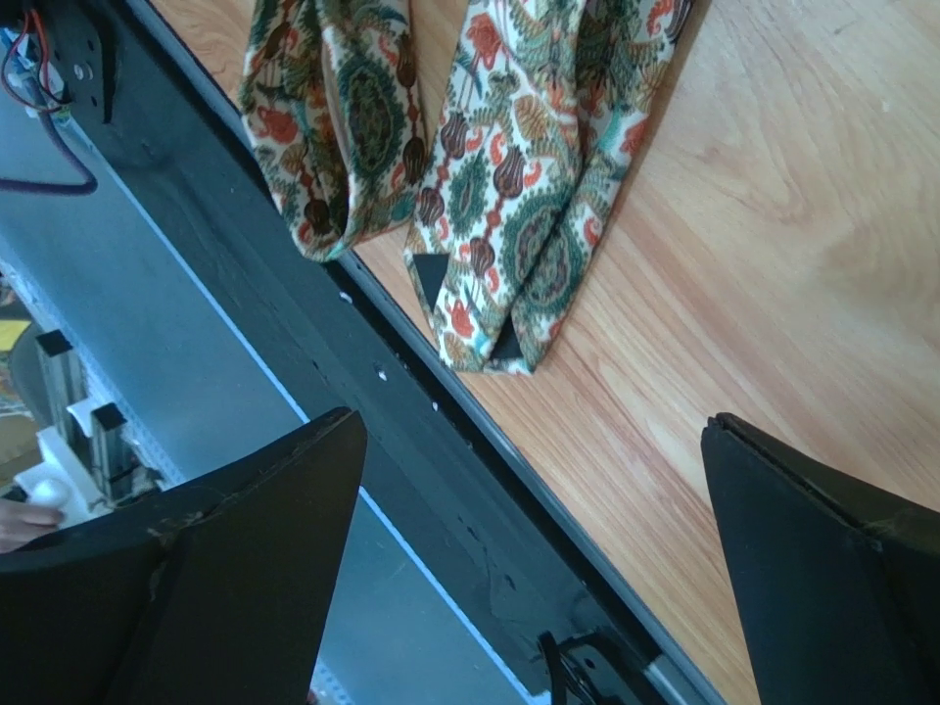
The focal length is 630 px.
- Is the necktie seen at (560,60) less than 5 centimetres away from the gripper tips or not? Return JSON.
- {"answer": false}
